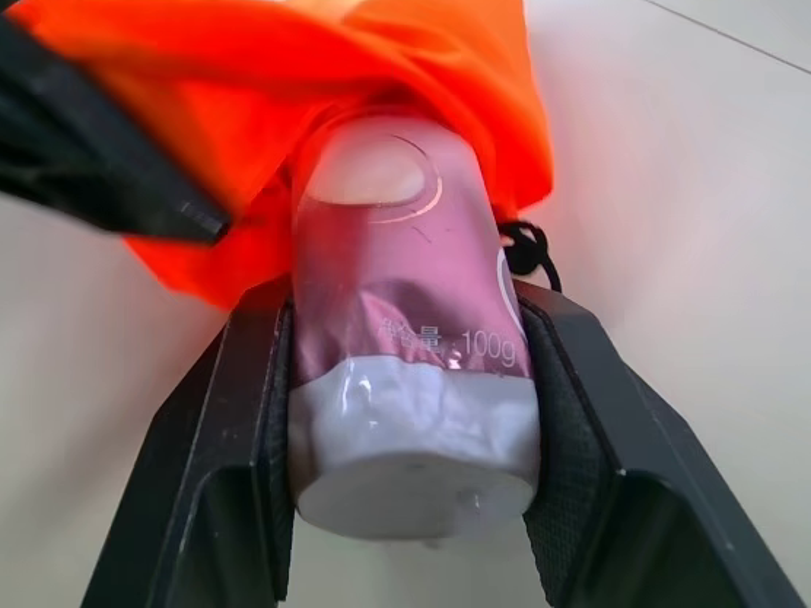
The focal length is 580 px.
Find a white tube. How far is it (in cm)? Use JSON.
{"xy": [403, 347], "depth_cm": 6.5}
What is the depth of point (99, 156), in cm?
7.7
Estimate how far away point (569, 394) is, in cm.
6.3
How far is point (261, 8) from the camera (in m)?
0.086
